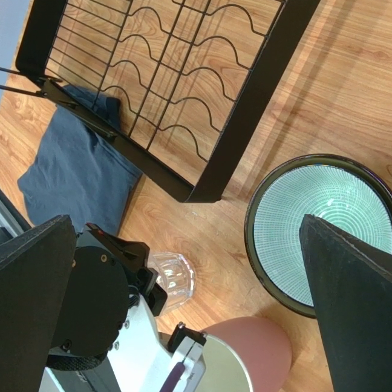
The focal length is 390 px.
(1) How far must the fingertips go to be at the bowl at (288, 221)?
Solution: 20.7 cm
